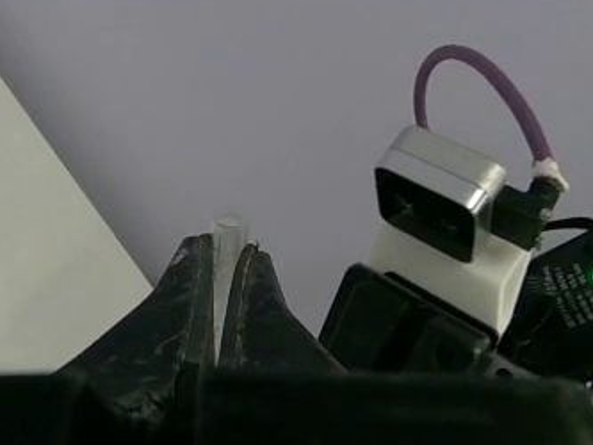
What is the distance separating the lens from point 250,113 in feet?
2.504

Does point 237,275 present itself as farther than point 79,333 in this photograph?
No

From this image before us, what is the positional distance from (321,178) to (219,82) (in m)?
0.154

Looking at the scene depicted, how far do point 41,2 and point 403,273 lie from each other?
2.057ft

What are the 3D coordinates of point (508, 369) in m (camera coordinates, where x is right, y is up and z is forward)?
(0.079, -0.055, 0.269)

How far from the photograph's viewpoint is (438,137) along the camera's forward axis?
0.841 ft

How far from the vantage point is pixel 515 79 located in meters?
0.695

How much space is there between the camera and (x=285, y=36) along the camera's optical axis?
2.366ft

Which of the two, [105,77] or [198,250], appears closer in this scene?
[198,250]

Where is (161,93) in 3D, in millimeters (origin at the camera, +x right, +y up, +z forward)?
(-151, 144, 769)

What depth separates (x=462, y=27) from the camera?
0.685m

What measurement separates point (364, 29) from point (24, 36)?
383 millimetres

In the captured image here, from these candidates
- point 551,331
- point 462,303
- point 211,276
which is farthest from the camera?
point 551,331

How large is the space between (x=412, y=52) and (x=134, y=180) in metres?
0.351

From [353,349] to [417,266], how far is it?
0.042 m

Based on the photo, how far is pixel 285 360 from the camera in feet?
0.279

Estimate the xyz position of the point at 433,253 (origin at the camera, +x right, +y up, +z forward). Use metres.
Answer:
(0.053, -0.012, 0.275)

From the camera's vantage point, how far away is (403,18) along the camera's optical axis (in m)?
0.693

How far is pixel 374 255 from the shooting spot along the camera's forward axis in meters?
0.286

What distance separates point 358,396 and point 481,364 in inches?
9.29

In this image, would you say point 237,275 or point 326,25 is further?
point 326,25

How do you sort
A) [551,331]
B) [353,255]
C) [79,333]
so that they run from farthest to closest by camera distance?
1. [353,255]
2. [79,333]
3. [551,331]

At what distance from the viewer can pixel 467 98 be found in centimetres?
70.2
